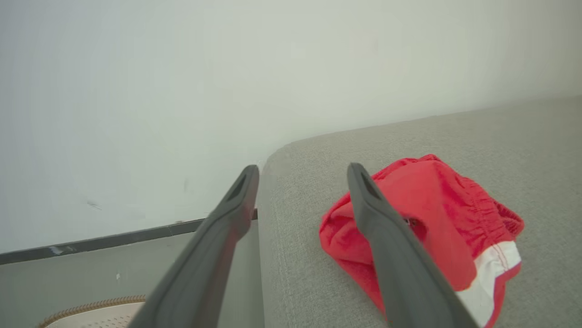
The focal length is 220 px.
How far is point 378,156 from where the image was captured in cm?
34.3

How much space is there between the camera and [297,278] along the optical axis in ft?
0.753

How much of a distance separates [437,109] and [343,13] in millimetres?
351

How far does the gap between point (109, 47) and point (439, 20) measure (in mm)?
643

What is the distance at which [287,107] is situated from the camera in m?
0.517

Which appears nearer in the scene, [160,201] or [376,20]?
[376,20]

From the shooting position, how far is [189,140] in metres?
0.525

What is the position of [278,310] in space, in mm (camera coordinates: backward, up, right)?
(-228, -150, -13)

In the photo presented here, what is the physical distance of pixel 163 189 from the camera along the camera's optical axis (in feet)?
1.940

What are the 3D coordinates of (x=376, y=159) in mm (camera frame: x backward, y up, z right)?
(-335, 5, 125)

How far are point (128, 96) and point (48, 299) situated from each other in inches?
23.10

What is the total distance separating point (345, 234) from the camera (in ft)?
0.592

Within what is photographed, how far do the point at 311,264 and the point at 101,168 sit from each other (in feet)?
1.861

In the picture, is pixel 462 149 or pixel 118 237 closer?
pixel 462 149

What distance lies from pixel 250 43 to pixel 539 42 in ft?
2.287

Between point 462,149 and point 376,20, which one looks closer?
point 462,149

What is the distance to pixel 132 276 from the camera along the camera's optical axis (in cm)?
59.2

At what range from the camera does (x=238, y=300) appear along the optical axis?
0.529 m

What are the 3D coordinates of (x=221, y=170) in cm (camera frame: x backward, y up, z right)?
(-58.7, -1.9, -18.2)

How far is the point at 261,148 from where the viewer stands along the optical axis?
570 millimetres

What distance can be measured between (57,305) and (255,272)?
510 millimetres

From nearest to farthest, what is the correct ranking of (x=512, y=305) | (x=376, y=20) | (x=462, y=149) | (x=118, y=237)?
(x=512, y=305)
(x=462, y=149)
(x=376, y=20)
(x=118, y=237)

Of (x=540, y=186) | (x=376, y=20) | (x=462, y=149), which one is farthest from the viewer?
(x=376, y=20)
